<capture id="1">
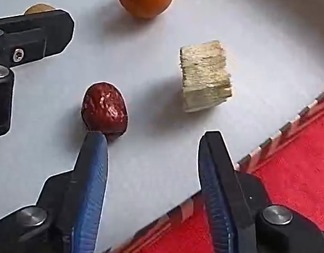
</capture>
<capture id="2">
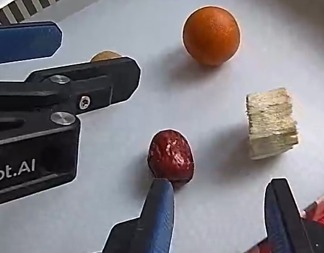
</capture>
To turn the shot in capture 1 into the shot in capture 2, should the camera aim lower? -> No
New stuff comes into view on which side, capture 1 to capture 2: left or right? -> Left
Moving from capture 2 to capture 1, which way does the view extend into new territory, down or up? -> Down
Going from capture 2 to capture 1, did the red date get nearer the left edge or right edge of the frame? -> Left edge
